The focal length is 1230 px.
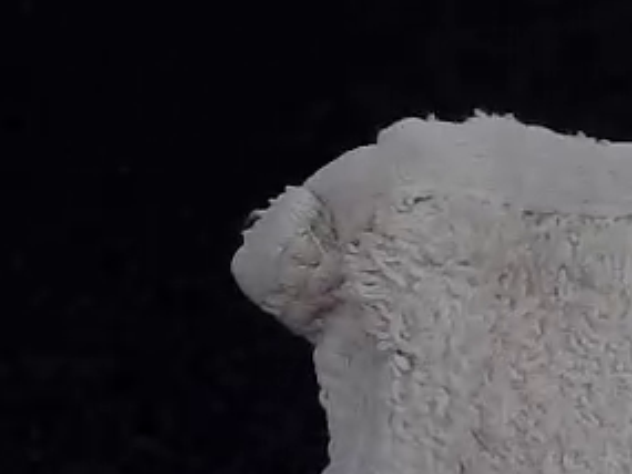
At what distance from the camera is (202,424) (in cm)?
18.2

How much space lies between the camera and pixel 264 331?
195 mm

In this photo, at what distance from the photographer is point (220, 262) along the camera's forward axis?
0.202 m

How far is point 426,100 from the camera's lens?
23.6 cm

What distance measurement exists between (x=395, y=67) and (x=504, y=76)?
0.023 meters

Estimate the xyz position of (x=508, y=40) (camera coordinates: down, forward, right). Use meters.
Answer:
(-0.042, 0.253, 0.040)

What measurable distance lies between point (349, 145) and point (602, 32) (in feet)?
0.242

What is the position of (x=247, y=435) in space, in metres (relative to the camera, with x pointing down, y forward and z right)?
(0.030, 0.182, -0.010)

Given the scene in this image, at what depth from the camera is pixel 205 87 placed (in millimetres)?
228

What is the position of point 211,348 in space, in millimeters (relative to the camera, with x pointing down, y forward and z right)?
(17, 191, -16)

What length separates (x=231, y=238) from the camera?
0.675ft

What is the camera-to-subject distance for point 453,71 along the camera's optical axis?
0.796ft

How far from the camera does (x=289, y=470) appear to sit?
0.179 metres

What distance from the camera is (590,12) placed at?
0.870ft
